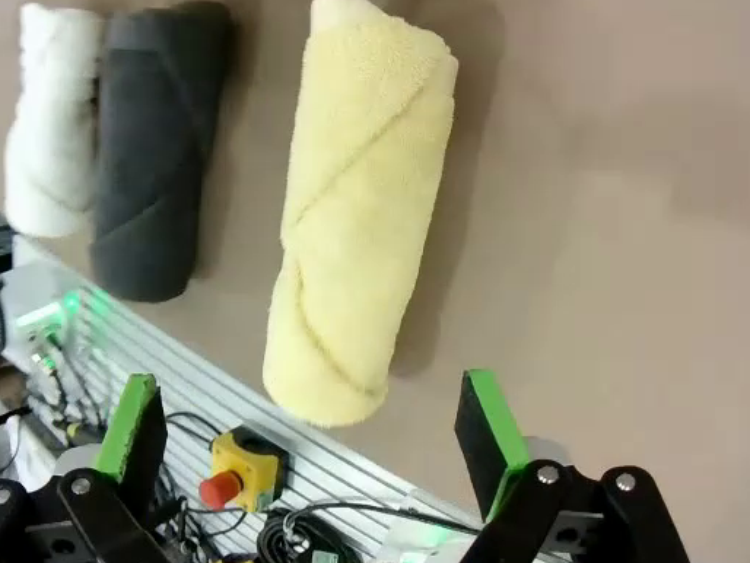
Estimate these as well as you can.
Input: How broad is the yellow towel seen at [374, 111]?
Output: 7.4 cm.
